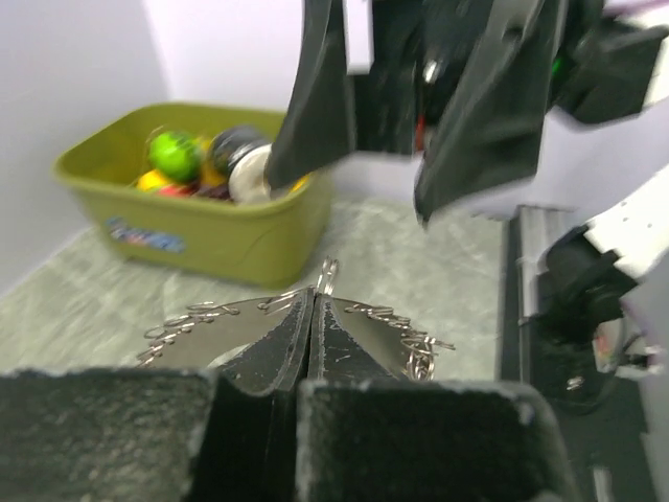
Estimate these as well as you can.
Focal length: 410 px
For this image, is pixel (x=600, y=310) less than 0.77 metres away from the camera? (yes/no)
yes

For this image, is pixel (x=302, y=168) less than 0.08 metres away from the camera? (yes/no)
no

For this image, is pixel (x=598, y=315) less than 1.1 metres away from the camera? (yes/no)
yes

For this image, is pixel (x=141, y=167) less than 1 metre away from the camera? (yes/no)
yes

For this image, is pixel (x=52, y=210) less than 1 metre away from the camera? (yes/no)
yes

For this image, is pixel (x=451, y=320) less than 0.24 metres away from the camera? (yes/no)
no

